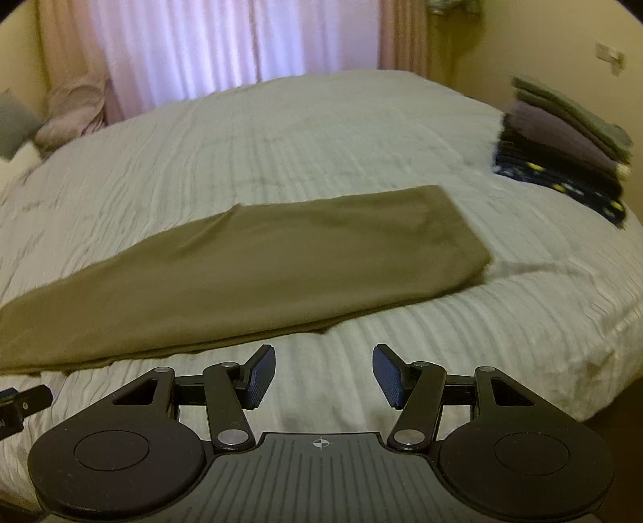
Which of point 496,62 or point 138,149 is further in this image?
point 496,62

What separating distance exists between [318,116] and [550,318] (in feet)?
2.365

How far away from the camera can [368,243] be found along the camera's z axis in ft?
1.086

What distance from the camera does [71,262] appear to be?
38.1 cm

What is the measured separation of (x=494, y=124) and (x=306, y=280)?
30.91 inches

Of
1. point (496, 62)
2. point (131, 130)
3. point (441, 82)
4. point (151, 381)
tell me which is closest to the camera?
point (151, 381)

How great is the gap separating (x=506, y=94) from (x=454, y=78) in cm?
45.9

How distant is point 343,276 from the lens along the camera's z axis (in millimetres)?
301

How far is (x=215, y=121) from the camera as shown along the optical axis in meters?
0.788

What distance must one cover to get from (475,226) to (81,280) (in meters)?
0.539

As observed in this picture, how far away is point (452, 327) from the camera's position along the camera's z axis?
9.48 inches

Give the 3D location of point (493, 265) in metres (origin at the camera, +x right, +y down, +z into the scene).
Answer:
(0.208, -0.019, 0.310)

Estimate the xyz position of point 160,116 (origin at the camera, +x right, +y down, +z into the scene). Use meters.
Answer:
(-0.635, -0.669, 0.963)

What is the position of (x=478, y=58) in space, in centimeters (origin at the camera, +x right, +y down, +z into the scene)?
(102.3, -141.7, 130.4)

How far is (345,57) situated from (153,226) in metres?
1.657

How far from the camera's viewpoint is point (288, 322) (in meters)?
0.266

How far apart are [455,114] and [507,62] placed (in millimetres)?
1147

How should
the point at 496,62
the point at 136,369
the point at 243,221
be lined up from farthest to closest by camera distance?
the point at 496,62
the point at 243,221
the point at 136,369

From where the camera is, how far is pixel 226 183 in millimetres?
514

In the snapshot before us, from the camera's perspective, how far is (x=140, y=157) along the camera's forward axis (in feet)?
2.216

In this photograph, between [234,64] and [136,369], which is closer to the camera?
[136,369]

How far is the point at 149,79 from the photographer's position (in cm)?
121.7

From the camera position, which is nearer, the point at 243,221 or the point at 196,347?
the point at 196,347
